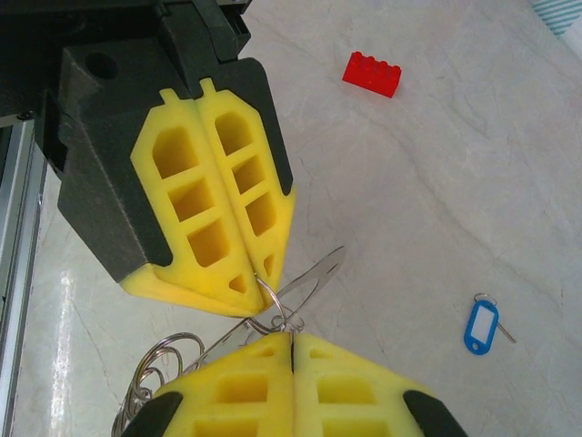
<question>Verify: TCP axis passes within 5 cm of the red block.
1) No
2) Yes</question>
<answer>1</answer>
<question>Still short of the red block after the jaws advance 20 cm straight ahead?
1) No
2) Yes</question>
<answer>2</answer>
